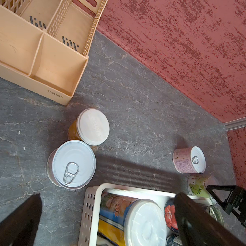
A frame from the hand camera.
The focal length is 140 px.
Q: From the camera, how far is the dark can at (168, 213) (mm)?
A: about 379mm
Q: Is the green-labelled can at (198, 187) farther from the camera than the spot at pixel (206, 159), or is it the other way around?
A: the spot at pixel (206, 159)
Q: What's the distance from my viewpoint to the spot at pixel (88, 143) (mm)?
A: about 243mm
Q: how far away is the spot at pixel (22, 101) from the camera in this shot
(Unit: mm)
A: about 254mm
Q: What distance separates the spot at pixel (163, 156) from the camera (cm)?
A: about 45.6cm
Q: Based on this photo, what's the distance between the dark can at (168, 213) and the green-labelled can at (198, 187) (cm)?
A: about 14.3cm
